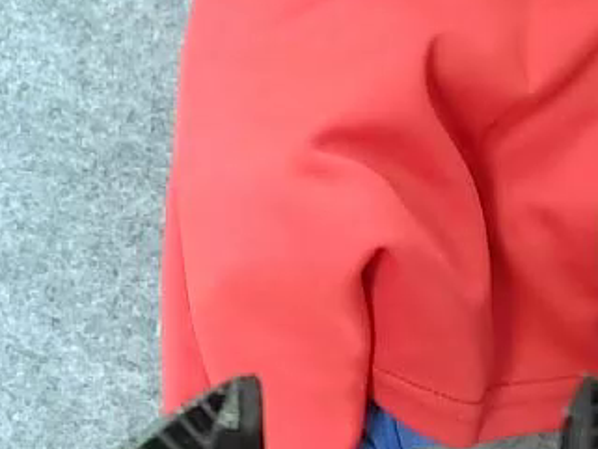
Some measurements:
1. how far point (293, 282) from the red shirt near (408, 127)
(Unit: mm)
51 mm
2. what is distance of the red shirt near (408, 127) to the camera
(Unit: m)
0.223 m
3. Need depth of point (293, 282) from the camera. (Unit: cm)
22.5 cm
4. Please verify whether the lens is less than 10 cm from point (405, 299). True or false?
False
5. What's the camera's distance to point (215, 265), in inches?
9.4 in
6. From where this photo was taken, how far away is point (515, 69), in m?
0.233 m
